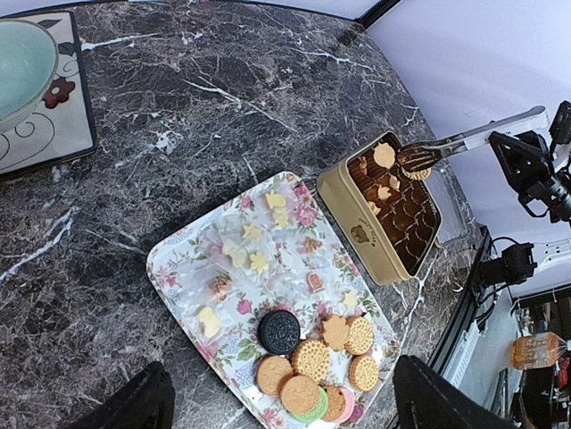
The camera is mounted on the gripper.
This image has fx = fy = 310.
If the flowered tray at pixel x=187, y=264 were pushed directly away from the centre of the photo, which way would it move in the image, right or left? left
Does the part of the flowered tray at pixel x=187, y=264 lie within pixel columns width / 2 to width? no
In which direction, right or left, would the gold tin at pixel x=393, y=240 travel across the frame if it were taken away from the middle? right
